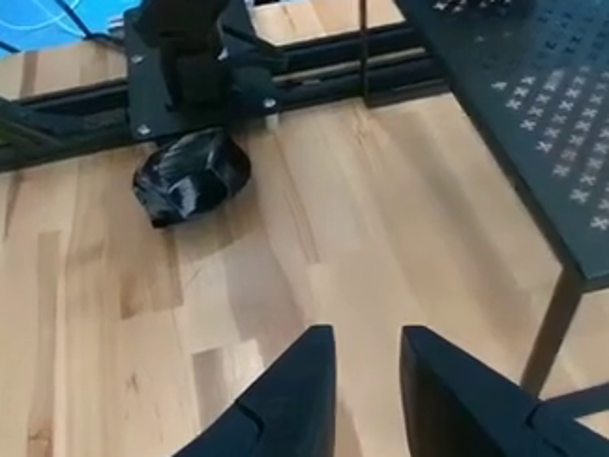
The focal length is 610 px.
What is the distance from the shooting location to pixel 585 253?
0.233 m

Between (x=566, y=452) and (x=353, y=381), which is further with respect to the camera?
(x=353, y=381)

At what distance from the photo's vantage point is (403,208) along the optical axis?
0.462 meters

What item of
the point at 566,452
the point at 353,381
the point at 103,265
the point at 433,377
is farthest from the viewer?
the point at 103,265

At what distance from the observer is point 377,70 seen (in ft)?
1.828

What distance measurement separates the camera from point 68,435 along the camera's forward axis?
14.27 inches

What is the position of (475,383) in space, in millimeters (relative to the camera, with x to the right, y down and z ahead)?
(23, 20, 79)

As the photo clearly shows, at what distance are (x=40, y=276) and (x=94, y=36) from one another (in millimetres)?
312

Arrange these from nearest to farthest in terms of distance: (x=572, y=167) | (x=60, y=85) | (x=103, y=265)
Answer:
(x=572, y=167) → (x=103, y=265) → (x=60, y=85)

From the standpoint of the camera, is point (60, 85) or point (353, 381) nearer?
point (353, 381)

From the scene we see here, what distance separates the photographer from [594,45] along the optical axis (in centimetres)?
32.3

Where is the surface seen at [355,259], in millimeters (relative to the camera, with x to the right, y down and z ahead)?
(36, 22, 434)

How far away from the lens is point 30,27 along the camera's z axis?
2194 mm

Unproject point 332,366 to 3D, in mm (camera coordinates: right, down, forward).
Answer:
(4, 20, 90)

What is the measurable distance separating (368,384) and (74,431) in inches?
7.07

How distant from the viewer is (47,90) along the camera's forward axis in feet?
1.947

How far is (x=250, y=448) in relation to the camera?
63mm

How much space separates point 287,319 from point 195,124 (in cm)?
19.5

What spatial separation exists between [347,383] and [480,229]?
0.156 m

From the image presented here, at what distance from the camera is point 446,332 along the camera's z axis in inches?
15.31

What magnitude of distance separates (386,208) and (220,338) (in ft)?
0.525

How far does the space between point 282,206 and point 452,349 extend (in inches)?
15.12

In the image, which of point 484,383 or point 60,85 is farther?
point 60,85
